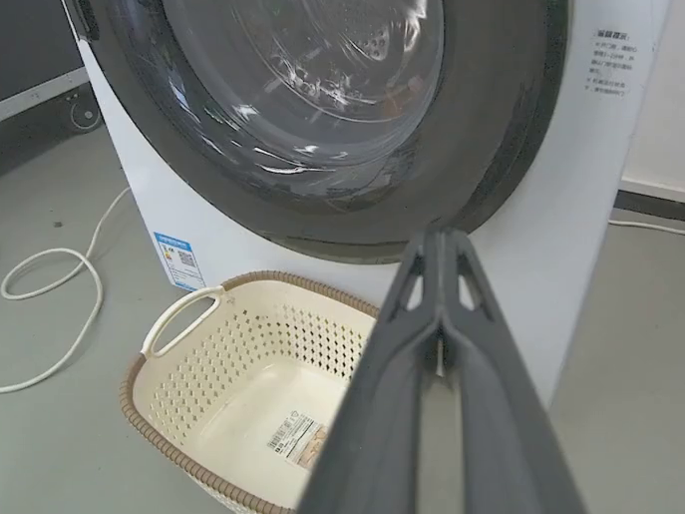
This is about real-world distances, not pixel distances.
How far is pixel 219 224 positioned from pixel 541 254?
421 mm

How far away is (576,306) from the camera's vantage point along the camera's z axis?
0.471 meters

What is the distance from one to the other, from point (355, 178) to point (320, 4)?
0.164 meters

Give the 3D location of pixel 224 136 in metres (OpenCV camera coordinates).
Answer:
(-0.126, -0.131, 0.550)

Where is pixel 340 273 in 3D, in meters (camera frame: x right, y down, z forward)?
(-0.002, 0.021, 0.621)

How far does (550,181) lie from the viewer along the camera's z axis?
39.9cm

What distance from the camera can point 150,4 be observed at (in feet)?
1.653

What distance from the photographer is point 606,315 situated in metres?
0.740

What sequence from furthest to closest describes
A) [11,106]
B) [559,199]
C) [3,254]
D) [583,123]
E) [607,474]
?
1. [11,106]
2. [3,254]
3. [607,474]
4. [559,199]
5. [583,123]

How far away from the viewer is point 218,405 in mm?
689

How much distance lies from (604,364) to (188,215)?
62.6 cm

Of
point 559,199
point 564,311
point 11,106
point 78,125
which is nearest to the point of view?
point 559,199

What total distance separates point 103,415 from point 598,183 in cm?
68.2

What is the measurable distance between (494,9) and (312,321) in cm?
46.7

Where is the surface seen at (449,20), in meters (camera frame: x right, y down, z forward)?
(0.076, -0.173, 0.339)

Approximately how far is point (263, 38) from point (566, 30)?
12.74 inches

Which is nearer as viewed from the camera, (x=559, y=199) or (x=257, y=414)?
(x=559, y=199)

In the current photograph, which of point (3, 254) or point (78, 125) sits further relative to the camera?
point (78, 125)

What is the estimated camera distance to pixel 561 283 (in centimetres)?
46.3

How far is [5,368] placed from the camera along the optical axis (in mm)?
801

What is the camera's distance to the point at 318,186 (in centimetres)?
50.4

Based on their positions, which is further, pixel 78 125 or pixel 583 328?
pixel 78 125

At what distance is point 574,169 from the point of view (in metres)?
0.382
